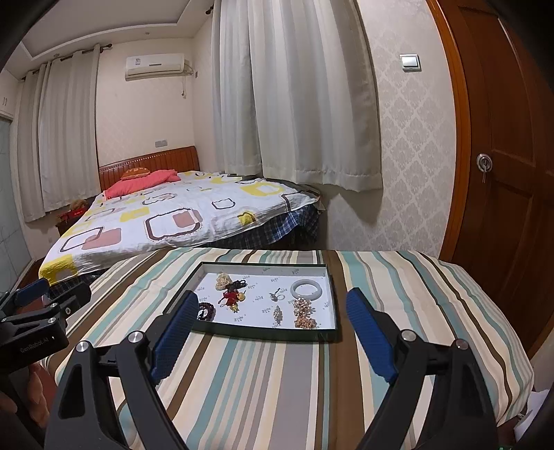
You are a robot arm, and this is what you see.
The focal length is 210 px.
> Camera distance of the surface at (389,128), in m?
0.719 metres
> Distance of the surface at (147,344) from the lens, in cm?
6.7 centimetres
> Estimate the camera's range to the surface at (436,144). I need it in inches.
22.7 inches
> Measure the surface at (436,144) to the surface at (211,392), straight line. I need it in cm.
99.7 centimetres
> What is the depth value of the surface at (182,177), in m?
2.311 metres
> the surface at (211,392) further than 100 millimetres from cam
yes
